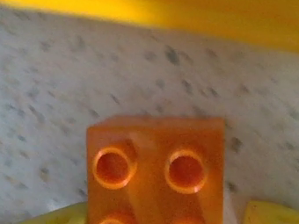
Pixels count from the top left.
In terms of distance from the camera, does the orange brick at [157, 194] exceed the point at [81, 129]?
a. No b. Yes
a.
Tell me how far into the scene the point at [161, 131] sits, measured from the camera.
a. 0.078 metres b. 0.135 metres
a.
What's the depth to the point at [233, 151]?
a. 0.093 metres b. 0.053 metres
a.
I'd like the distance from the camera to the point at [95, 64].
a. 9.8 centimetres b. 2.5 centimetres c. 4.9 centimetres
a.
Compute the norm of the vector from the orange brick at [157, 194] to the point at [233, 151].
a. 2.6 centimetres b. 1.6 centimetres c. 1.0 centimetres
a.
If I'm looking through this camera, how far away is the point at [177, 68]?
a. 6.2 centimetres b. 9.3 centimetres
b.
